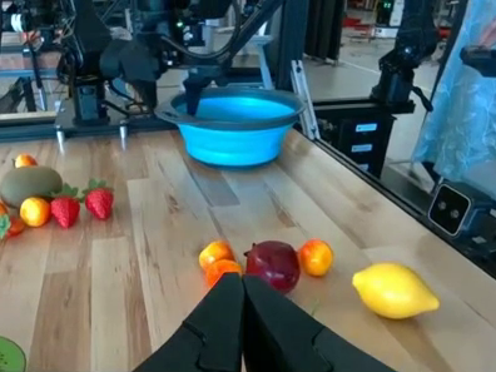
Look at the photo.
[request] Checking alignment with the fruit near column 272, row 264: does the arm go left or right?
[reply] Right.
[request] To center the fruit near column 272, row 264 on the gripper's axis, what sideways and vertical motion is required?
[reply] Right: 4.7 cm; down: 8.8 cm.
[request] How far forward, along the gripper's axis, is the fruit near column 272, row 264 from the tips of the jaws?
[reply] 21.0 cm.
